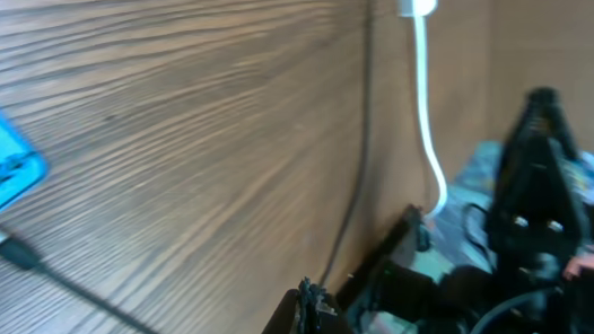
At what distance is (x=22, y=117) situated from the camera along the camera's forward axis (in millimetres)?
190

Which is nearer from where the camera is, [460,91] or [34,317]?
[34,317]

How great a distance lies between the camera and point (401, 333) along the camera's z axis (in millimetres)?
437

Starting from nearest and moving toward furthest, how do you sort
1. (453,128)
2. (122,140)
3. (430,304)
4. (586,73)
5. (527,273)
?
1. (122,140)
2. (527,273)
3. (430,304)
4. (453,128)
5. (586,73)

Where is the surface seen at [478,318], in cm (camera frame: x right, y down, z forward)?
(18.4, 15.4, 35.8)

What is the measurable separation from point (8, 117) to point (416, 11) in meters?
0.444

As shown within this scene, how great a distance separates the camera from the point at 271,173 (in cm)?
33.1

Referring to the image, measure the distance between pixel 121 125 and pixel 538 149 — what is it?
0.274 m

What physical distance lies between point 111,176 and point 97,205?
0.063 feet

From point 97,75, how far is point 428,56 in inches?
18.72

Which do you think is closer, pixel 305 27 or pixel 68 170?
pixel 68 170

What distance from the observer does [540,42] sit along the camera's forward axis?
75.5 centimetres

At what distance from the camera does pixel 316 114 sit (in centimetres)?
36.8

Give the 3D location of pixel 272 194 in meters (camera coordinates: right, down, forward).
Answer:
(-0.022, 0.025, 0.337)

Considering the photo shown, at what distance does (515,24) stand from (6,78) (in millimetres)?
878

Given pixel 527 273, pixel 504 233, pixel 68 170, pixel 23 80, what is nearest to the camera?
pixel 23 80

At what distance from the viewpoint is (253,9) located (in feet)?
0.949

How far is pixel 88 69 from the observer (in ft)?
0.688

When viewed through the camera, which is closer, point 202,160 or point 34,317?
point 34,317

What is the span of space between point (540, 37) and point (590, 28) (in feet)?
0.275

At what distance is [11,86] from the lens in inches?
7.30

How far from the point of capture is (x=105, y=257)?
0.759 feet

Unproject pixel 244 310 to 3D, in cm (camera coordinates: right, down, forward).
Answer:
(-4.7, 13.1, 33.1)
